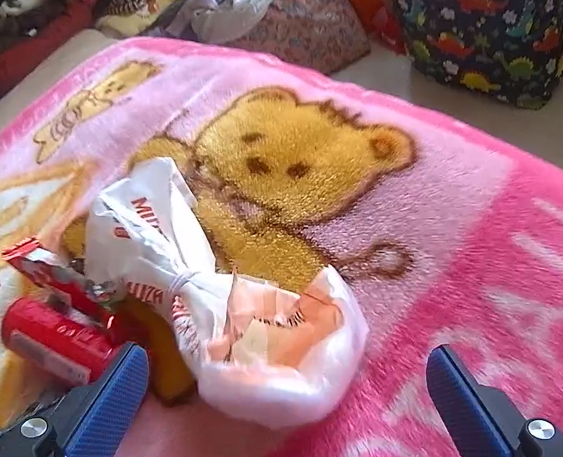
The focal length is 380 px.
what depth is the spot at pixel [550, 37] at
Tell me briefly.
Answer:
Close to 724 millimetres.
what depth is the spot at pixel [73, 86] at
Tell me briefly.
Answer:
About 588 millimetres.
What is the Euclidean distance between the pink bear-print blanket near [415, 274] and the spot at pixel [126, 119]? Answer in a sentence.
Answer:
I'd say 331 millimetres.
